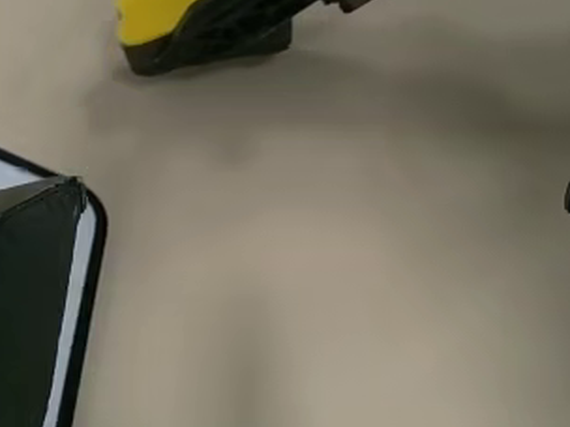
depth of the spot at pixel 175,38
No need to be exact.
Answer:
11 inches
distance camera the spot at pixel 212,384
No need to be exact.
Answer:
9 inches
Camera-to-spot at pixel 299,358 range? No need to be exact.
Answer:
9 inches
How far into the scene is the spot at pixel 83,336, counting from the camera? No need to be exact.
Answer:
9 inches
Estimate the distance from the camera to the spot at pixel 278,411. No need to be exact.
Answer:
9 inches
